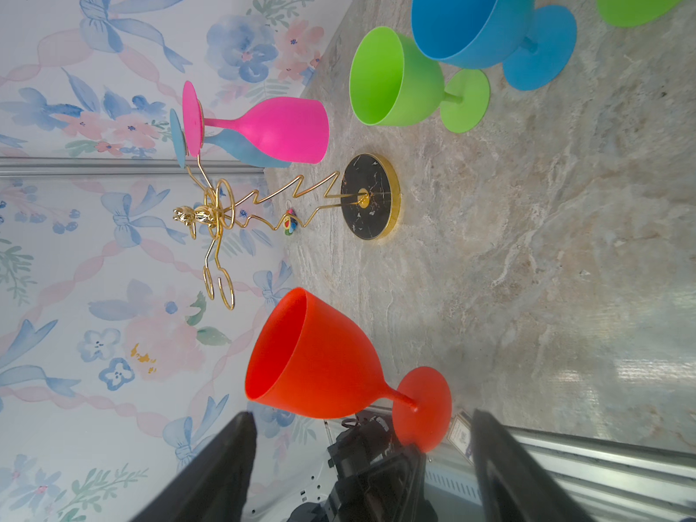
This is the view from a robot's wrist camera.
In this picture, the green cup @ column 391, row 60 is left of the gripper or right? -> Right.
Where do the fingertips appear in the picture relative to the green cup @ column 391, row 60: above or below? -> Below.
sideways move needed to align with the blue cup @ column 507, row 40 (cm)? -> Right 12.2 centimeters.
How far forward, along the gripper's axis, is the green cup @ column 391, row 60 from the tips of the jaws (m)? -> 0.324 meters.
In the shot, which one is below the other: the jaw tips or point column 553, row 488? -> Point column 553, row 488.
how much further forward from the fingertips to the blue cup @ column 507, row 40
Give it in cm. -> 22.5 centimeters.
